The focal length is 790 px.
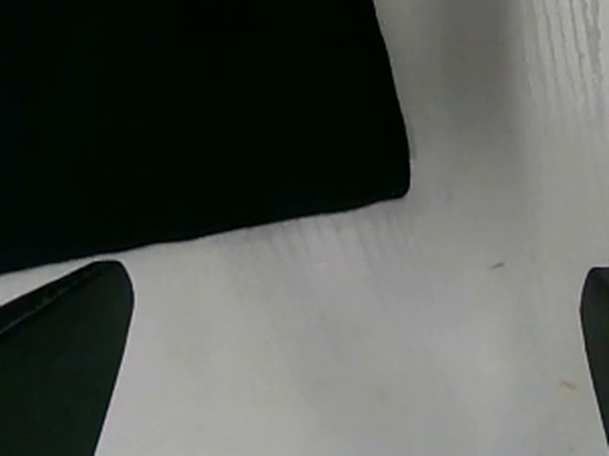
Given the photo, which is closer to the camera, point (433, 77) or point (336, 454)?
point (433, 77)

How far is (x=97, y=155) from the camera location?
8.29 inches

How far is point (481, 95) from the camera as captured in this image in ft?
0.631

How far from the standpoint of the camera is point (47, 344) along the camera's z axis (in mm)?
120

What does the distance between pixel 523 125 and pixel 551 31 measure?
0.082 feet

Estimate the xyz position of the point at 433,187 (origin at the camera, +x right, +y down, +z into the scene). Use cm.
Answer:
(3.4, -1.1, 20.6)

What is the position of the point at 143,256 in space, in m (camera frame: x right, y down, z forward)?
(-0.044, 0.008, 0.227)

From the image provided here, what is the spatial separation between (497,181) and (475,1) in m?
0.048

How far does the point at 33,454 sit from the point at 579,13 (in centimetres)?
14.7

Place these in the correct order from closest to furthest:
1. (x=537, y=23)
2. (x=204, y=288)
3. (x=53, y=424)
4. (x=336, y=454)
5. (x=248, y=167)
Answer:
(x=53, y=424) → (x=537, y=23) → (x=248, y=167) → (x=204, y=288) → (x=336, y=454)

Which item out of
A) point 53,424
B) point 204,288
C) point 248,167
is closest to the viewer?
point 53,424

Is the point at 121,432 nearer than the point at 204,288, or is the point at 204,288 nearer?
the point at 204,288

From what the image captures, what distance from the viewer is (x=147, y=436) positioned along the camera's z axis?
25.9 centimetres

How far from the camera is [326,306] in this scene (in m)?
0.227

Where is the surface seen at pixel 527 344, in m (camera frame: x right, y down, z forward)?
(0.065, 0.034, 0.226)

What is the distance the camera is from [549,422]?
23.8 centimetres

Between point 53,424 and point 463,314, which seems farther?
point 463,314

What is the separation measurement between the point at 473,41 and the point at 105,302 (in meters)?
0.105

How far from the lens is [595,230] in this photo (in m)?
0.206

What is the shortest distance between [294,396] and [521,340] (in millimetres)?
71

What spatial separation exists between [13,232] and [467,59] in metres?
0.132

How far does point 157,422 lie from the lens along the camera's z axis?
0.256m

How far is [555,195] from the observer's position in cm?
20.3
